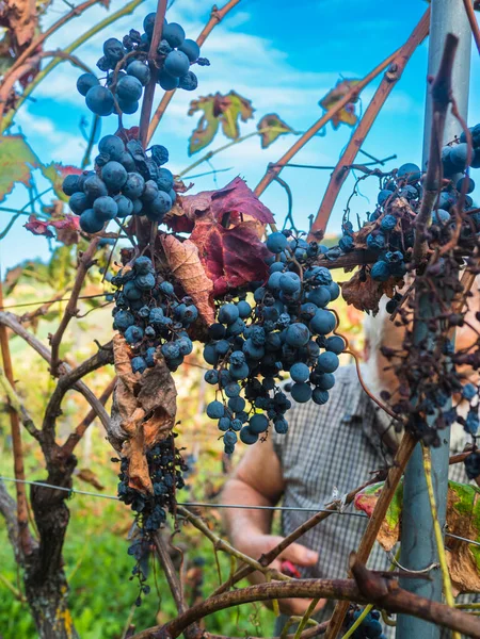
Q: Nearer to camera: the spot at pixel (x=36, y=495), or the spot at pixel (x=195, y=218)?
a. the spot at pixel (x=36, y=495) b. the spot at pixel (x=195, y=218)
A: b. the spot at pixel (x=195, y=218)
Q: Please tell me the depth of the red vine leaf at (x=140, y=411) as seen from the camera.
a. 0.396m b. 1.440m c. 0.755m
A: c. 0.755m
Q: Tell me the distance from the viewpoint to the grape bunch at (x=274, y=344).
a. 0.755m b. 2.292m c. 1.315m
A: a. 0.755m
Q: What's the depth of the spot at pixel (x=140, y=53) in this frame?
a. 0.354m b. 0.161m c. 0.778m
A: c. 0.778m
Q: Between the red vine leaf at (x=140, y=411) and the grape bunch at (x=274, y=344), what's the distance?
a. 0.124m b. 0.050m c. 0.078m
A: a. 0.124m
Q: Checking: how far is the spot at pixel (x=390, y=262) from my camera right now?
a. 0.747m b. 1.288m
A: a. 0.747m
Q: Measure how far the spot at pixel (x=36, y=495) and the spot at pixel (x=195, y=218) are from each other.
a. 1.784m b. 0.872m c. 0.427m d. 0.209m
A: c. 0.427m
